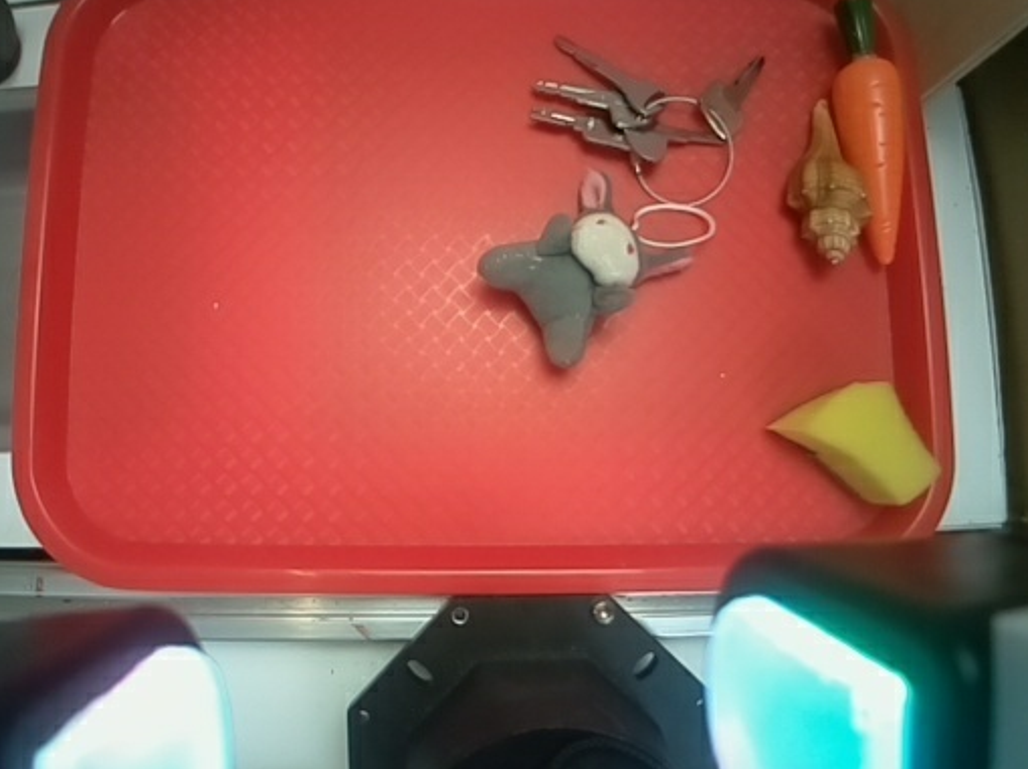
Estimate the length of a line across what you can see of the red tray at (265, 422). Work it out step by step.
Physical span: about 41.4 cm
Edges: (25, 262), (938, 262)
Span in pixels = 938 - 25 = 913 px
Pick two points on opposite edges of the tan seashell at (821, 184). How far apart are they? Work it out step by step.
Physical span: about 3.1 cm
Edges: (786, 200), (854, 170)
Span in pixels = sqrt((854 - 786)^2 + (200 - 170)^2) = 74 px
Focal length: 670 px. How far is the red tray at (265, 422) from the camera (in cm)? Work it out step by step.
Depth = focal length * physical span / span in pixels = 670 * 41.4 / 913 = 30.4 cm
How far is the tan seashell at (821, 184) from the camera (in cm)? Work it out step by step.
Depth = focal length * physical span / span in pixels = 670 * 3.1 / 74 = 28.1 cm
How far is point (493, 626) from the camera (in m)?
0.263
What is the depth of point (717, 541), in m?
0.295
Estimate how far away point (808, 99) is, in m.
0.312
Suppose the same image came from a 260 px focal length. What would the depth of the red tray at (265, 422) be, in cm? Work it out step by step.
Depth = focal length * physical span / span in pixels = 260 * 41.4 / 913 = 11.8 cm
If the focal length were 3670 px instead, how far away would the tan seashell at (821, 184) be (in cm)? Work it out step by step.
Depth = focal length * physical span / span in pixels = 3670 * 3.1 / 74 = 153.7 cm
